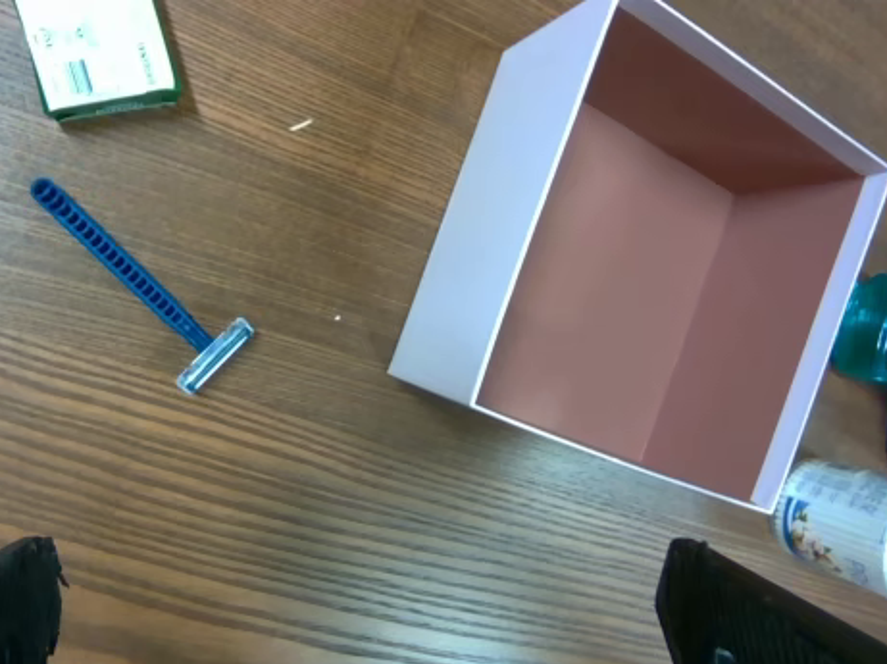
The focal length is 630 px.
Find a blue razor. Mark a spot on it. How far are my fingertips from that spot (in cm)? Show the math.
Where the fingertips would meet: pixel (356, 569), depth: about 9.5 cm
Blue razor: pixel (214, 349), depth: about 29.7 cm
Ahead = object depth - fingertip depth = 29.7 - 9.5 = 20.2 cm
Right of the fingertips: about -6.9 cm
Down from the fingertips: about -3.3 cm
Distance = sqrt(ahead^2 + right^2 + down^2) = sqrt(20.2^2 + (-6.9)^2 + (-3.3)^2) = 21.6 cm
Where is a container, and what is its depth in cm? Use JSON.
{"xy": [882, 530], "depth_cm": 37.7}
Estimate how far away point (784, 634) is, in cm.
6.7
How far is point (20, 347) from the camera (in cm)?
28.0
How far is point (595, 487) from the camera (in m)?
0.390
